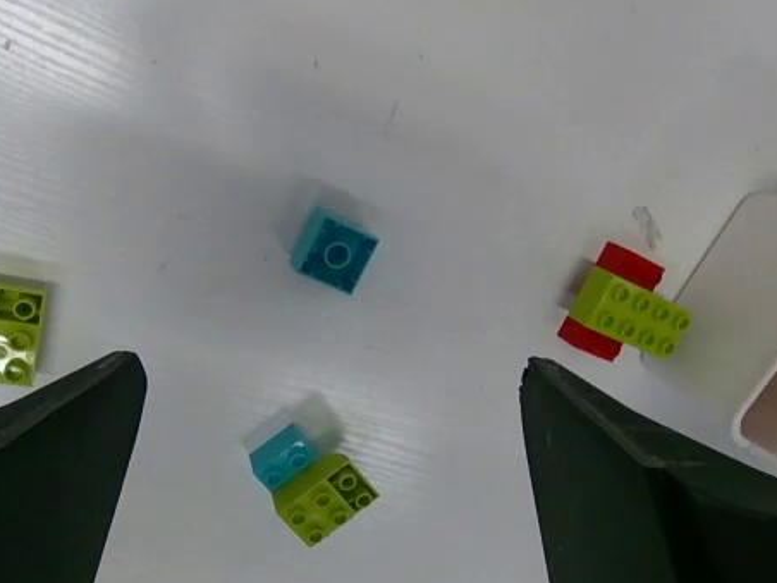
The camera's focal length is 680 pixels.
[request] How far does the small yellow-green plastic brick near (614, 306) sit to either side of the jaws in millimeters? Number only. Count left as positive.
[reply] -148
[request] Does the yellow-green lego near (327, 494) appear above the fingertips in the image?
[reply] no
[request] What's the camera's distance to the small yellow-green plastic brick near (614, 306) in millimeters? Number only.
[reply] 364
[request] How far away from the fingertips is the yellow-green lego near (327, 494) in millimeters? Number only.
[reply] 218
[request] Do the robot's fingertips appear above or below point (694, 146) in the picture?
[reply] below
